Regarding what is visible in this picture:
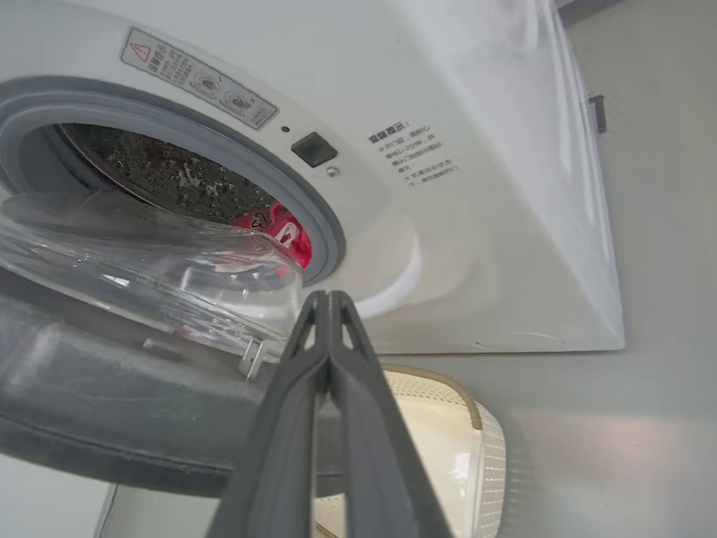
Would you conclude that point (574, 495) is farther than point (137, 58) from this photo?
Yes

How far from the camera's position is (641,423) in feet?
1.434

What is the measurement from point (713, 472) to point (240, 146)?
54.1 centimetres

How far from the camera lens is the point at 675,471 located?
0.397 m

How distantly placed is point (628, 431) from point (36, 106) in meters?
0.640

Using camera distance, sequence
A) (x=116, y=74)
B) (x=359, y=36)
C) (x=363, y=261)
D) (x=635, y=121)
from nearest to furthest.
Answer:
(x=359, y=36) → (x=116, y=74) → (x=363, y=261) → (x=635, y=121)

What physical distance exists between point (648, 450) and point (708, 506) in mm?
67

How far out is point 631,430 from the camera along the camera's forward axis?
0.439 meters

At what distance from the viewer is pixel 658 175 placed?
1.873ft

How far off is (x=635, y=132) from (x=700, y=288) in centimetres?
27.6

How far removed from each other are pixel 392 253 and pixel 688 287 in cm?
39.3

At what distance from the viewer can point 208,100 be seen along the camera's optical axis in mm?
219

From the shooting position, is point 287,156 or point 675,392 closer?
point 287,156

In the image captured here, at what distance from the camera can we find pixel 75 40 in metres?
0.193

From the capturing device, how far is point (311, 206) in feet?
0.960

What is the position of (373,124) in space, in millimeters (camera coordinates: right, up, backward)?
(7, 77, -208)

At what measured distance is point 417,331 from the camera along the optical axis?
1.612 feet

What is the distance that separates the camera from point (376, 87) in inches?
7.38

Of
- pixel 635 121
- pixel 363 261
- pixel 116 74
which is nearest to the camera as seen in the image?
pixel 116 74

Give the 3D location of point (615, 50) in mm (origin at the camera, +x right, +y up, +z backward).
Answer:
(450, 385, -716)

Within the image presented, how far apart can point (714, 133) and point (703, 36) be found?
204mm

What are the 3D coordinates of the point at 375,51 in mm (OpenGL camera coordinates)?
(7, 96, -171)

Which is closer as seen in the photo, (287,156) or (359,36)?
(359,36)
